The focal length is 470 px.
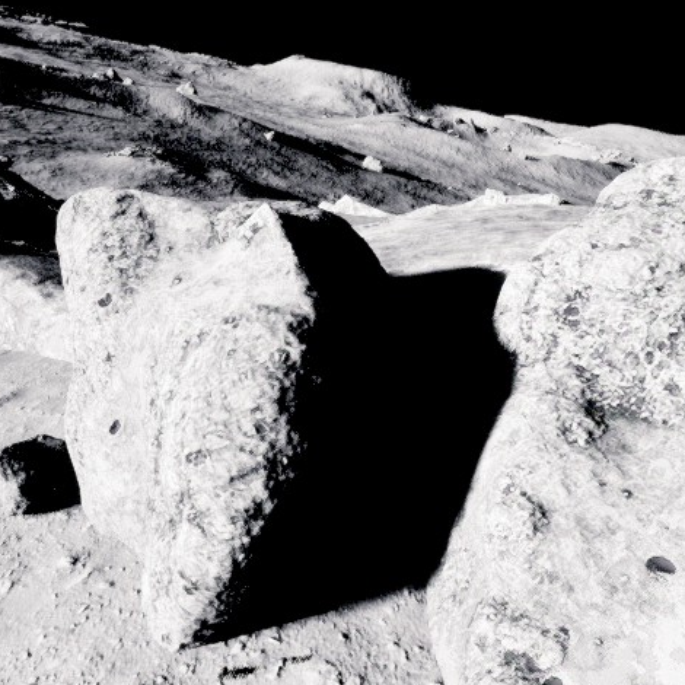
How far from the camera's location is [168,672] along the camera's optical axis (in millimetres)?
2268

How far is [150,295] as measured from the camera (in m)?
2.99

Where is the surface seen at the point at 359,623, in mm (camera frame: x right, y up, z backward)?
(91, -1516, -2363)

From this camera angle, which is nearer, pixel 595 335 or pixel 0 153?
pixel 595 335

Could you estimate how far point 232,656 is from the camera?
2.29 meters

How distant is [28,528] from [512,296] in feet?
13.3

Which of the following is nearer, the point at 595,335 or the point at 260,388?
the point at 260,388

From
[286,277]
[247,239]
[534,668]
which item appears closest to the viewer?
[534,668]

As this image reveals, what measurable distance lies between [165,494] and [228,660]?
3.03 feet

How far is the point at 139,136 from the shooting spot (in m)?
79.8

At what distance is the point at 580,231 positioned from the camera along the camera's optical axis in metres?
2.97

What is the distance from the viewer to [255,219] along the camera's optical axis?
115 inches

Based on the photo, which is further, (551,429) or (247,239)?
(247,239)

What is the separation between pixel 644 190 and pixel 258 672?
3545 mm

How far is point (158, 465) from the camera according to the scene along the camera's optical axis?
245 centimetres

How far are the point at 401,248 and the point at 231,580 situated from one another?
4.59 meters

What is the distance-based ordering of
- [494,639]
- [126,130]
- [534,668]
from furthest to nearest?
[126,130] → [494,639] → [534,668]

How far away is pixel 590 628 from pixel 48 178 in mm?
50415

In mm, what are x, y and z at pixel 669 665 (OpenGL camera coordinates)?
(1162, -1147, -1486)

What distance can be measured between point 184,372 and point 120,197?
67.9 inches

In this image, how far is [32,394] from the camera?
686cm

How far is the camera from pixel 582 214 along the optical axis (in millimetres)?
5986

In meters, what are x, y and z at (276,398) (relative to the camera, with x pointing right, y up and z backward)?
(-0.29, -0.26, -2.07)
